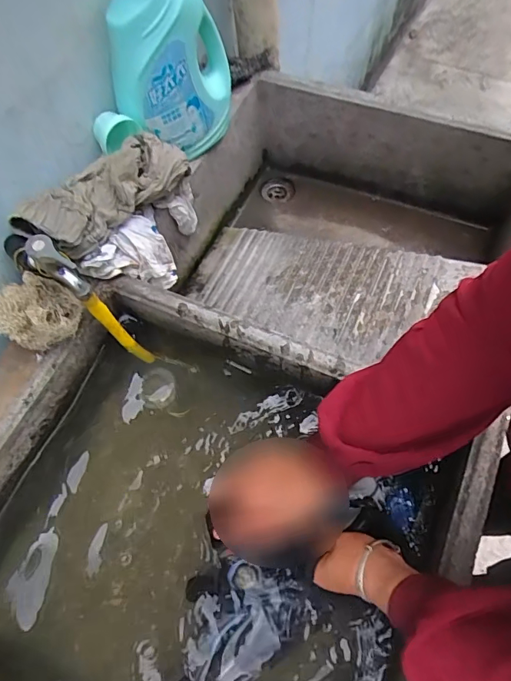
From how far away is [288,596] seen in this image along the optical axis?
49.1 cm

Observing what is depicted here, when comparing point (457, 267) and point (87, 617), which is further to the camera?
point (457, 267)

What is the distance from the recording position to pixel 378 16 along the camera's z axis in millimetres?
1571

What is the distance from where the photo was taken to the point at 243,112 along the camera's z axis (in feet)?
2.609

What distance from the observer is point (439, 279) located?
0.661m

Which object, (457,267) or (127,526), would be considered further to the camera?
(457,267)

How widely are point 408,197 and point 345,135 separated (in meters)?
0.175

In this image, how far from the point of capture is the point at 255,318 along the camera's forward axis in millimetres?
703

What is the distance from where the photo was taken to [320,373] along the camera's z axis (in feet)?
1.785

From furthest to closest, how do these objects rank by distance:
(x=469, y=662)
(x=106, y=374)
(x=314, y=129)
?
(x=314, y=129)
(x=106, y=374)
(x=469, y=662)

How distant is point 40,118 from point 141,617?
0.616 m

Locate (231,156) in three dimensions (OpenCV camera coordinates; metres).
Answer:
(-0.041, -0.317, 0.796)

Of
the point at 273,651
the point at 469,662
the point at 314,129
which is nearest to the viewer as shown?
the point at 469,662

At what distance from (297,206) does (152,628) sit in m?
0.726

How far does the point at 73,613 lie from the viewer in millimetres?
541

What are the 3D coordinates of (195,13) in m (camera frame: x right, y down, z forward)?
(-0.075, -0.410, 0.589)

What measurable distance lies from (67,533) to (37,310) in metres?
0.296

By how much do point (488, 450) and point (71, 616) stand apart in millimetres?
528

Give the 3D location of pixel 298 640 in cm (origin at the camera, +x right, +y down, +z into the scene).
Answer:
(4.6, 32.3, 47.0)

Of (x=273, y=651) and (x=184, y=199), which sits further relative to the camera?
(x=184, y=199)

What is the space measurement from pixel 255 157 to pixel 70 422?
0.584 meters

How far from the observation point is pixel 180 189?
666mm

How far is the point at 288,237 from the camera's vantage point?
78.5 cm
